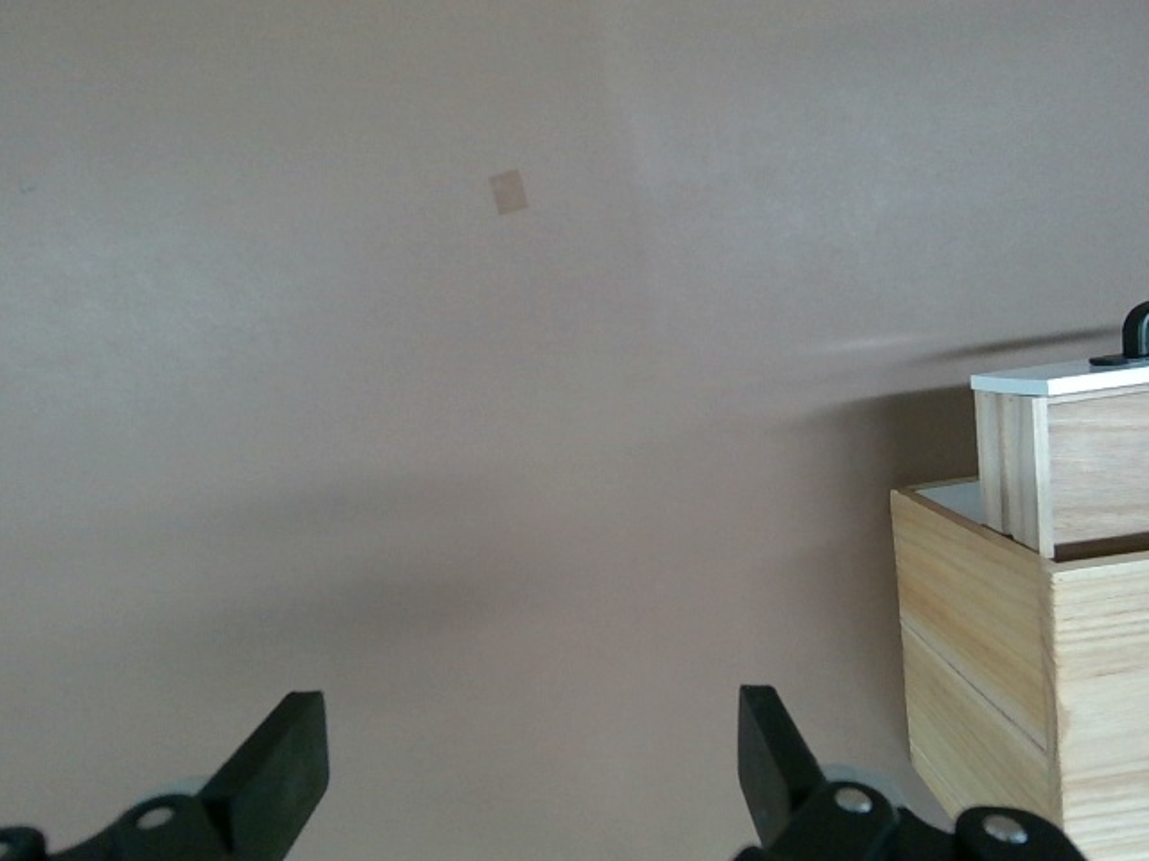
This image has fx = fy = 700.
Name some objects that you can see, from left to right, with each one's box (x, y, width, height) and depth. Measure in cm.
wooden box: [892, 483, 257, 378], 41.0 cm
wooden box: [971, 361, 178, 197], 40.2 cm

